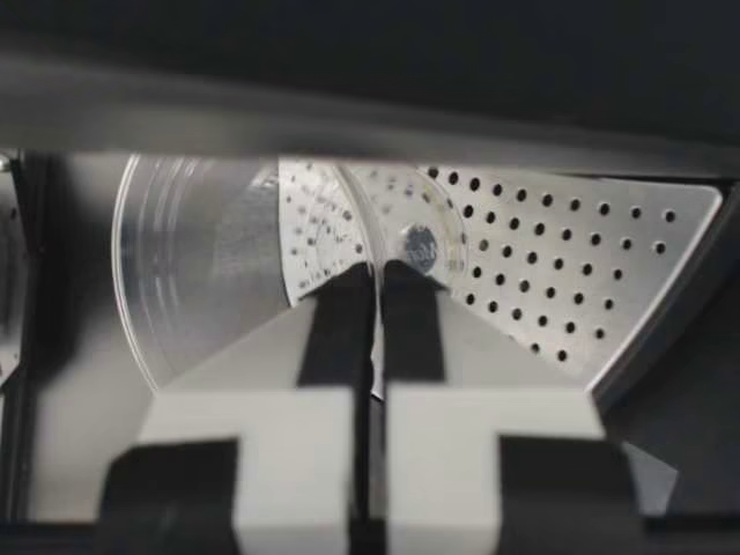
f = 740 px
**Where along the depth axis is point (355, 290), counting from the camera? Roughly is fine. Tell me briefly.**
The camera is 103 mm from point (355, 290).

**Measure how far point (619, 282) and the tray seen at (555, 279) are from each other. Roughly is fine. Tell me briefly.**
Straight line: 20 mm.

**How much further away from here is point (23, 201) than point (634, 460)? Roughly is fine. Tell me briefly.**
It's 311 mm deeper.

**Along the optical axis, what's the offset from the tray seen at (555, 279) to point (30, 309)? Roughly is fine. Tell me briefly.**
The gap is 323 mm.

